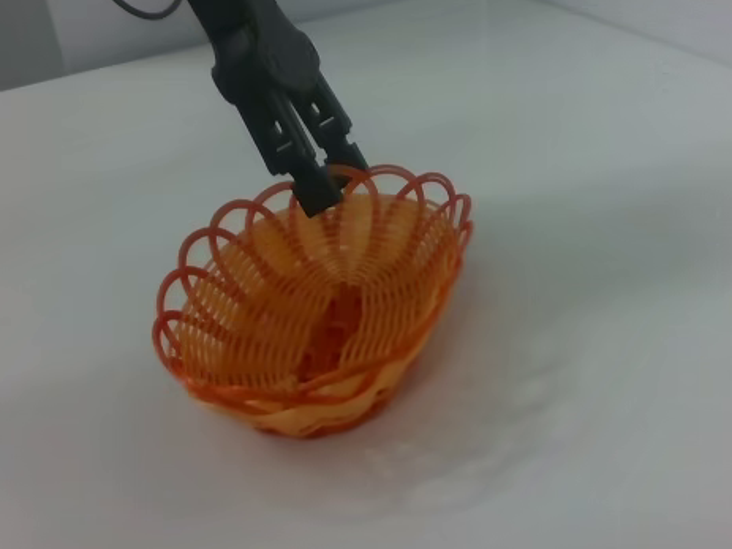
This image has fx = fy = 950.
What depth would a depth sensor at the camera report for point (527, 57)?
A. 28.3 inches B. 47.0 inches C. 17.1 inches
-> A. 28.3 inches
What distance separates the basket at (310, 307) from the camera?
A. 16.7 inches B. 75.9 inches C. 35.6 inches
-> A. 16.7 inches
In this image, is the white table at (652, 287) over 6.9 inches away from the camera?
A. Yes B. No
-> A. Yes
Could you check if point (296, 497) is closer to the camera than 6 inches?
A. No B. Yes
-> A. No
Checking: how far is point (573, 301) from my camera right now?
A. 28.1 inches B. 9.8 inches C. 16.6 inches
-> C. 16.6 inches
